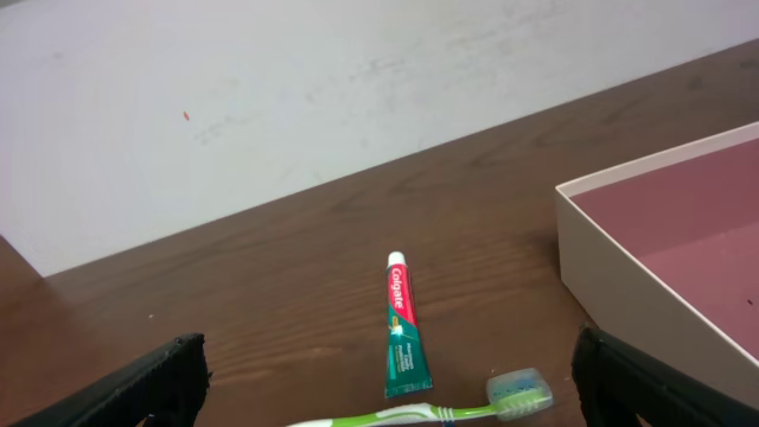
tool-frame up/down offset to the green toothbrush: down 0.13 m
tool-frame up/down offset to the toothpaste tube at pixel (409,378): down 0.15 m
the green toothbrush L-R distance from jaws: right 0.09 m
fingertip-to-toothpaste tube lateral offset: right 0.02 m
